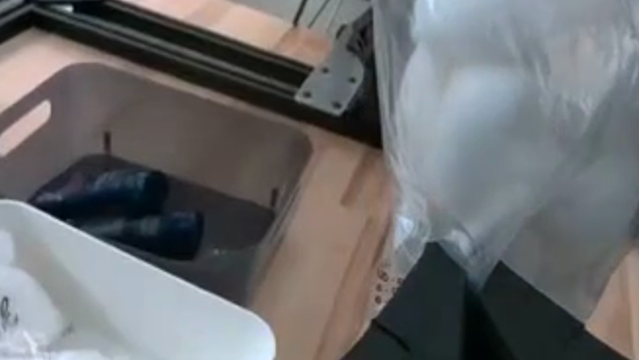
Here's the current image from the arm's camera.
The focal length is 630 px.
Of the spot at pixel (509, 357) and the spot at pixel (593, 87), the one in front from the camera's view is the spot at pixel (509, 357).
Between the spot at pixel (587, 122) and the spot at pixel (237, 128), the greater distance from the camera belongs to the spot at pixel (237, 128).
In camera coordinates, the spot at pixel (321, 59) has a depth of 716 mm.
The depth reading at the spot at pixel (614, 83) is 102 mm.
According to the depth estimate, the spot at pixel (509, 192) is 102 mm from the camera.
